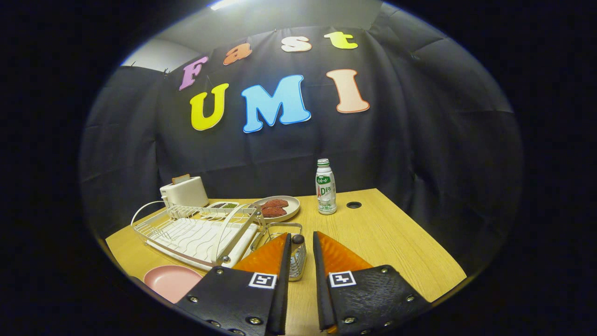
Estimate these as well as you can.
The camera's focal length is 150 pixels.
Query: Is it the case that the dish rack seen at x=196, y=233 lies farther from the camera than the toaster seen at x=184, y=191?
Result: No.
Query: Range to the table seen at x=396, y=242?
Result: 261mm.
Query: What's the distance between pixel x=298, y=145 and the dish rack seen at x=196, y=233?
Result: 578mm.
Query: Pixel x=371, y=139 or the drink bottle seen at x=325, y=186, which one's closer?
Result: The drink bottle seen at x=325, y=186.
Query: Give me the range from the camera to pixel x=298, y=145.
Result: 678mm.
Query: Is distance camera to pixel x=343, y=89 smaller than 340mm?
Result: No.
